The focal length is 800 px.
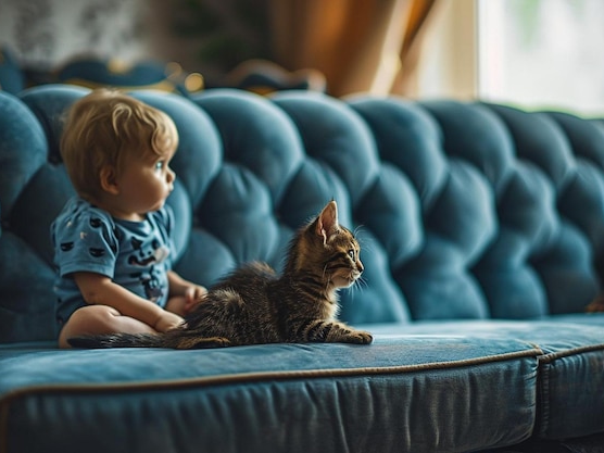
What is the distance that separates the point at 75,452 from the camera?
97 centimetres

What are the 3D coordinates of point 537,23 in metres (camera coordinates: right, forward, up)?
(1.14, 3.84, 0.98)

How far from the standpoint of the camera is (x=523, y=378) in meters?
1.37

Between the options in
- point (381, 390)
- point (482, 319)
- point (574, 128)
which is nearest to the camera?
point (381, 390)

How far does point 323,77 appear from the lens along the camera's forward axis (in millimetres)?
3616

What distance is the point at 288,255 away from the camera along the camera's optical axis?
147cm

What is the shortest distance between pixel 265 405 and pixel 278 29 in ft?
10.0

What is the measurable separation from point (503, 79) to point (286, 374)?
10.3ft

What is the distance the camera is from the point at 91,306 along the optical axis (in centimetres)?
150

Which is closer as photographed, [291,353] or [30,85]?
[291,353]

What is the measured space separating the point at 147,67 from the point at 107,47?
42.5 inches

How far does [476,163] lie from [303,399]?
134 centimetres

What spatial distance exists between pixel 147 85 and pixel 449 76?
1.82m

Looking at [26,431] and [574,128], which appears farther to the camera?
[574,128]

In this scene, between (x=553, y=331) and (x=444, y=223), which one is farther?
(x=444, y=223)

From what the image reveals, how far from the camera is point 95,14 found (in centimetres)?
386

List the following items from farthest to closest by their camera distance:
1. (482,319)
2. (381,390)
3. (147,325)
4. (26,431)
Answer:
(482,319) → (147,325) → (381,390) → (26,431)

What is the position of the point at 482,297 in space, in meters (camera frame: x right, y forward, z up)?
(0.50, 2.20, -0.19)

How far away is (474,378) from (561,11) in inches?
117

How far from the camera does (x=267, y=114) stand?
2.03 meters

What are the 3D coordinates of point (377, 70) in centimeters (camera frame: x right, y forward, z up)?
(33, 348, 68)

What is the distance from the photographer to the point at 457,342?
141cm

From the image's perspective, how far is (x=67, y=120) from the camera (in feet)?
5.54
